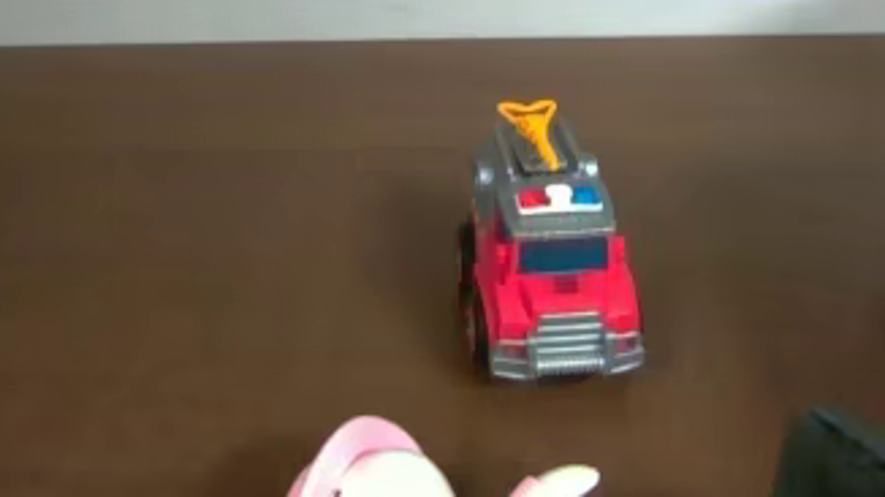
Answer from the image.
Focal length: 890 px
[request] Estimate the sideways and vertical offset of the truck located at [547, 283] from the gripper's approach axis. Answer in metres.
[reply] 0.07 metres right, then 0.12 metres down
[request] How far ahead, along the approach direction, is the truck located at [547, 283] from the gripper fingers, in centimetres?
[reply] 20 centimetres
